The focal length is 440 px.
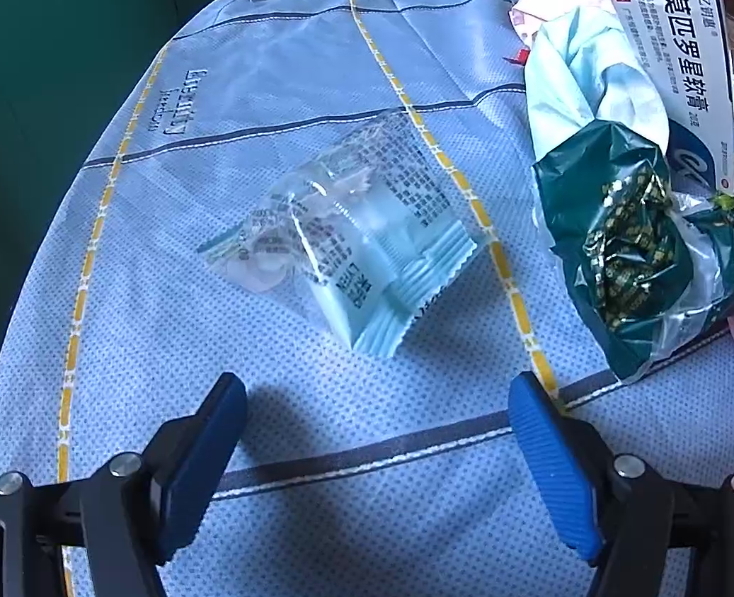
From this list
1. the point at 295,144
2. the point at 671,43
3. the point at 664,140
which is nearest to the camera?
the point at 671,43

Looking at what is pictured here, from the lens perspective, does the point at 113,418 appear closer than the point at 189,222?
Yes

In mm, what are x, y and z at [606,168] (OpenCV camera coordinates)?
(75, -40, 117)

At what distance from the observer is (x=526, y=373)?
0.366 ft

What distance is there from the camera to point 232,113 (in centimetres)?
21.5

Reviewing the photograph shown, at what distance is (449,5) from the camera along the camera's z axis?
308mm

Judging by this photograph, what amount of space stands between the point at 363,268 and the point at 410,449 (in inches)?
2.00

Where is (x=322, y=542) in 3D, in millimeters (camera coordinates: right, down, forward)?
(-12, 63, 100)

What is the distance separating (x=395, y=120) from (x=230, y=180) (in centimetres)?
8.7

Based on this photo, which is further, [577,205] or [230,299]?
[230,299]

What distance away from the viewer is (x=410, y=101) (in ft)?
0.709

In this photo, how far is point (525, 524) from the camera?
0.328 feet

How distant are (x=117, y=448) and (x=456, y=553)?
102mm

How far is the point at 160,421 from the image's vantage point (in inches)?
4.64

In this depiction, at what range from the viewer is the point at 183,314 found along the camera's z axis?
140 mm

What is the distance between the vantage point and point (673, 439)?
107 mm

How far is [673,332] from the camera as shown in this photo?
0.322 ft

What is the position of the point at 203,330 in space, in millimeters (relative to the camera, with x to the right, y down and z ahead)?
(-54, 11, 137)

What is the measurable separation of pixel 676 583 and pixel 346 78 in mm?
281

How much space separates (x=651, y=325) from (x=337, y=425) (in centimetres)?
9.3

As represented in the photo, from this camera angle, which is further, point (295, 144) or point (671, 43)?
point (295, 144)

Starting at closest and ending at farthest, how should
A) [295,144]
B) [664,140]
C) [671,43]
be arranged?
[671,43]
[664,140]
[295,144]

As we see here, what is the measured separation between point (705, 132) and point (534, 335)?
117 millimetres
